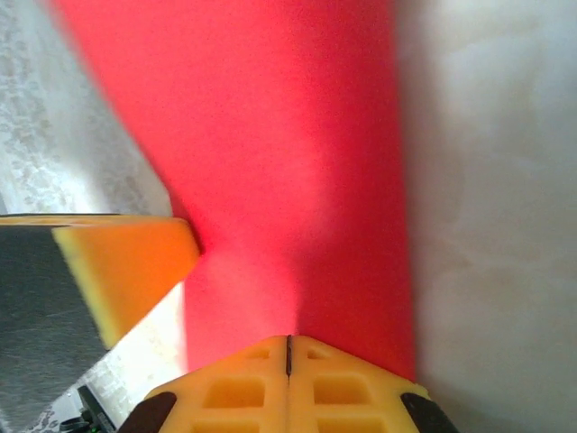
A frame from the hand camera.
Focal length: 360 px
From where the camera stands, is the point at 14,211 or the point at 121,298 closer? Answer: the point at 121,298
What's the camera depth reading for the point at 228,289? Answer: 4.4 inches
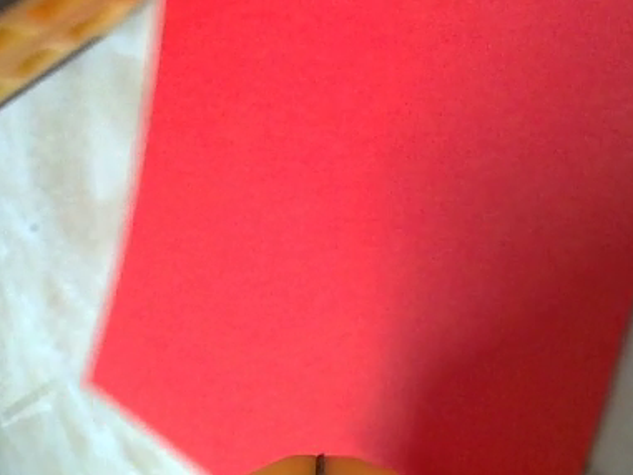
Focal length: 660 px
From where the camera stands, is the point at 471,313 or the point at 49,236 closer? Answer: the point at 471,313
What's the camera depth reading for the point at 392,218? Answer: 3.6 inches
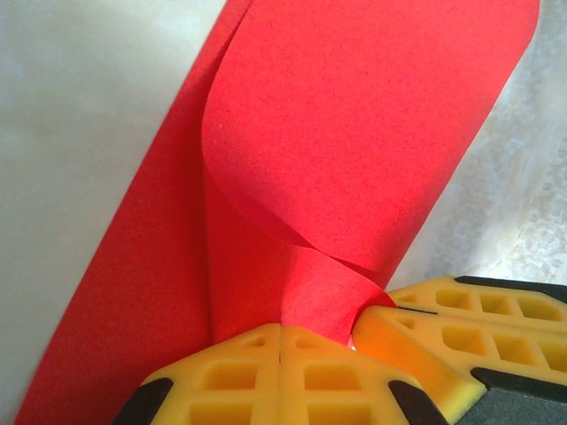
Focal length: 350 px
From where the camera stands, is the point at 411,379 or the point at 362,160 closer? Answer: the point at 411,379
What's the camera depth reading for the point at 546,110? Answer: 6.6 inches
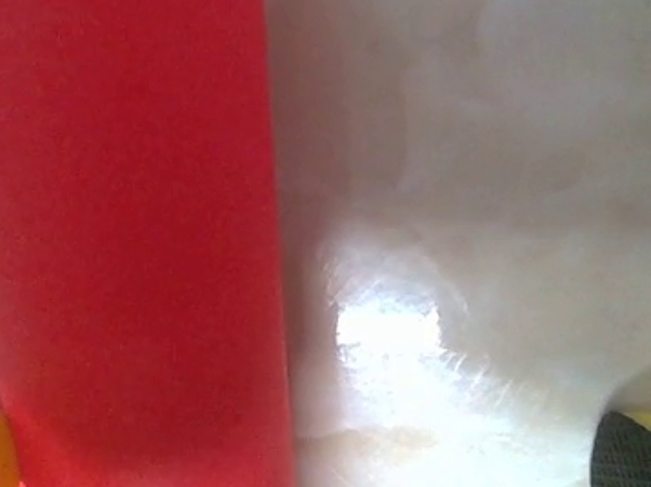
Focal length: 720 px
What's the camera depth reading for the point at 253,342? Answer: 3.6 inches
